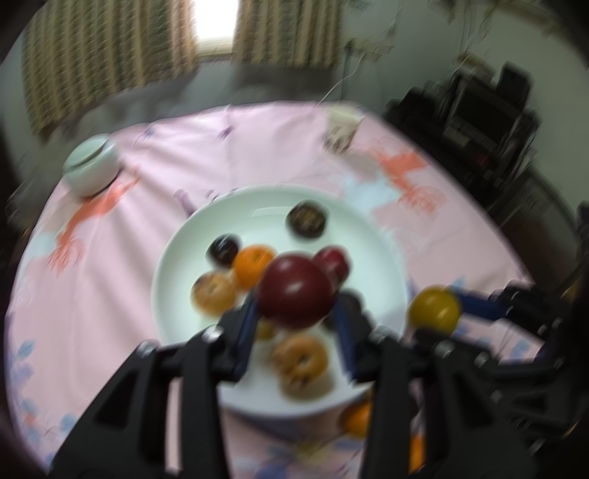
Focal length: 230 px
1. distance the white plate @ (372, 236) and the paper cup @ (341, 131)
Approximately 227mm
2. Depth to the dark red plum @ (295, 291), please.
Approximately 97mm
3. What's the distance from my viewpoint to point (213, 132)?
Approximately 442mm
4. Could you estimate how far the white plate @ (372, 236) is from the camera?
Approximately 257mm
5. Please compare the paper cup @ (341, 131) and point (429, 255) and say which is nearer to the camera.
Point (429, 255)
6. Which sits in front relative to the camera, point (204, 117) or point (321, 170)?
Point (321, 170)
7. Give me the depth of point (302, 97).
Approximately 991mm
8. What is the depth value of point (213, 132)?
Approximately 440mm
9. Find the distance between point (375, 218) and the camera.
Approximately 313mm
